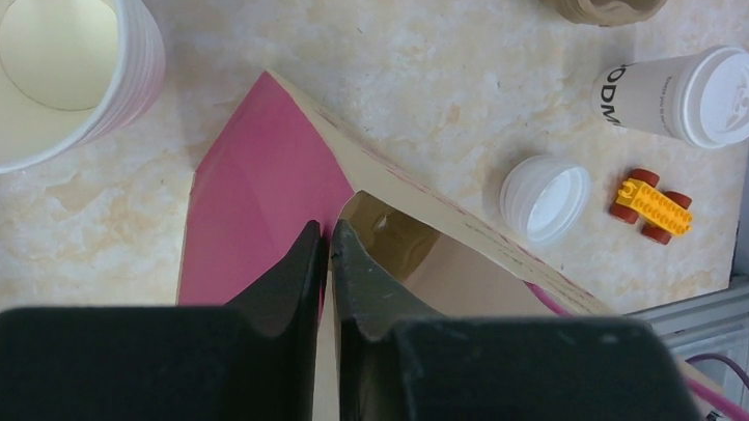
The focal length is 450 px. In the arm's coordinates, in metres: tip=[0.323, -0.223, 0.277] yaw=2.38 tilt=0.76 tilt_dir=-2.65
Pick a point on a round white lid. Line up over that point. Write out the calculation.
Round white lid: pixel (544, 193)
Where the gripper would land: (241, 149)
Offset right in the picture: about 0.289 m
Offset up in the picture: about -0.046 m
Picture right, in the arm's axes = (cos(yaw), sin(yaw)) = (cos(2.38), sin(2.38)) = (-0.724, 0.690)
Picture up, in the arm's axes = (-sin(yaw), cos(yaw)) = (-0.690, -0.724)
Move = offset right * picture right + offset up * picture up = 0.289 * (-0.724, 0.690) + (-0.046) * (-0.690, -0.724) = (-0.177, 0.233) m
New position = tip + move = (0.323, -0.223) + (-0.177, 0.233) = (0.146, 0.010) m
Length of the move = sqrt((-0.177)^2 + 0.233^2) = 0.293 m
Lined up already (within 0.02 m)? 0.293 >= 0.02, so no
